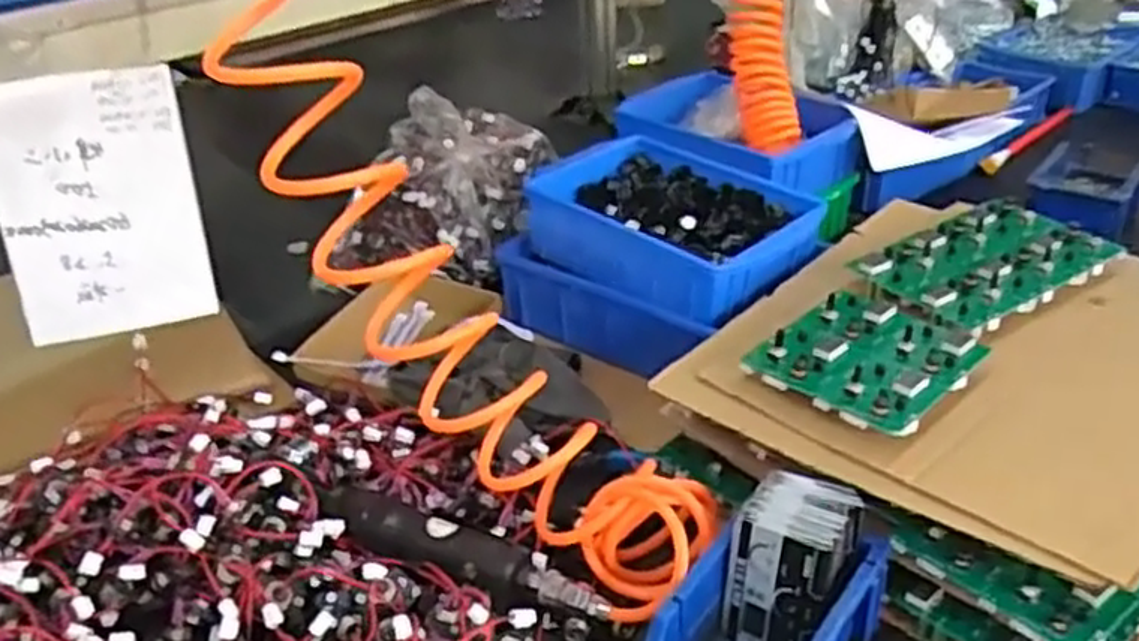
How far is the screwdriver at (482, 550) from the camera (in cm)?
70.0
